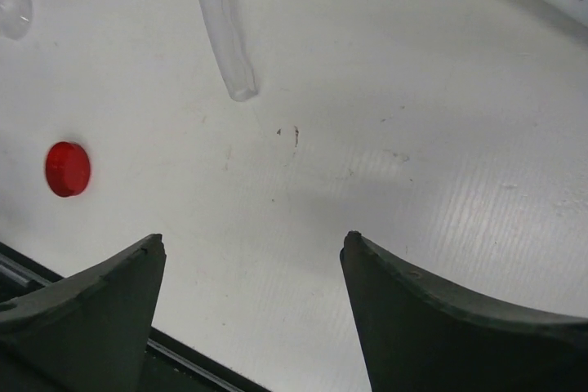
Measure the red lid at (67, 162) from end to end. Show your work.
Actual size ~ 6.3 cm
Edges: (67, 142), (67, 196)
Apparent size = 196 - 142 = 54 px
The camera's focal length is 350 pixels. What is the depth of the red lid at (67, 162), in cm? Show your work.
Depth = focal length * actual size / apparent size = 350 * 6.3 / 54 = 40.8 cm
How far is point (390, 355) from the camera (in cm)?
9.7
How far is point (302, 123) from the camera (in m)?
0.300
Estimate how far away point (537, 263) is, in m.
0.239
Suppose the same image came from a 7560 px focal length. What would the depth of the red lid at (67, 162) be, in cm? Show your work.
Depth = focal length * actual size / apparent size = 7560 * 6.3 / 54 = 882.0 cm
